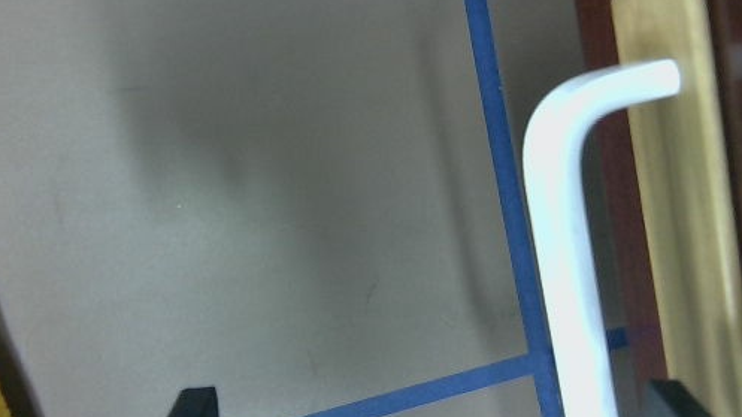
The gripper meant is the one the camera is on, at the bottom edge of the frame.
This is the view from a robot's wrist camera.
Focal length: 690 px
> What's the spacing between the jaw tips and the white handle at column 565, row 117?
7.3 cm
